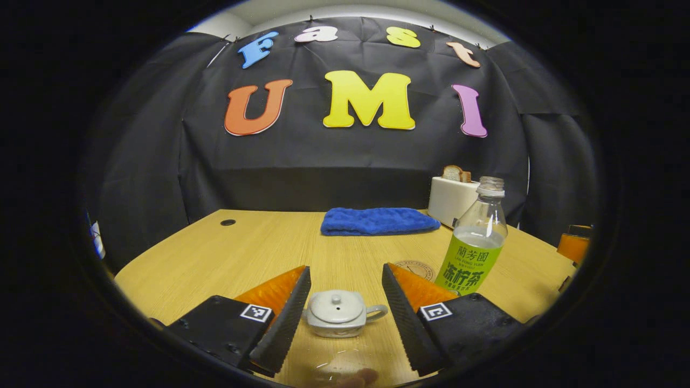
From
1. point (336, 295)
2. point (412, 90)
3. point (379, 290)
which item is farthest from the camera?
point (412, 90)

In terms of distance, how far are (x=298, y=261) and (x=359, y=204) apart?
0.355 meters

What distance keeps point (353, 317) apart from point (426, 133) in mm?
660

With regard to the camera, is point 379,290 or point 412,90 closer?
point 379,290

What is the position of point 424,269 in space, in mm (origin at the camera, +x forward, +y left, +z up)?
(267, -148, -148)

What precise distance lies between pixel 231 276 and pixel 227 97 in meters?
0.796

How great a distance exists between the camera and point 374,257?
0.329m

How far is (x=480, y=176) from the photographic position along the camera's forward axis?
57.5 centimetres

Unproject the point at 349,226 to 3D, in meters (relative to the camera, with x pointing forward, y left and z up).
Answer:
(0.425, -0.014, -0.081)

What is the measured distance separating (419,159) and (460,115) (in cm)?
32.0

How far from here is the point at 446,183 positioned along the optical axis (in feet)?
1.484

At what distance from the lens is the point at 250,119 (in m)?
0.547

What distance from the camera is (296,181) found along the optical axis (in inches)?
23.24

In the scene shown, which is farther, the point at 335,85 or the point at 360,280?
the point at 335,85

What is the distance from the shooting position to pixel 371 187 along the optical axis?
0.599 m

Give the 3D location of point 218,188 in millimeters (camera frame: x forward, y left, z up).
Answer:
(581, 526, 47)

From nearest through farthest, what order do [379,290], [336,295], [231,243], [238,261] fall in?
[336,295] < [379,290] < [238,261] < [231,243]

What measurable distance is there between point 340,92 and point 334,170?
0.351 metres

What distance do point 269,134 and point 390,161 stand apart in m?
0.460

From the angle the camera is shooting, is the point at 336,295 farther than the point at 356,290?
No

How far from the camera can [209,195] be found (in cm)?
58.3

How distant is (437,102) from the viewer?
1.715 ft

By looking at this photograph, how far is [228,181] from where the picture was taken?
1.887 ft
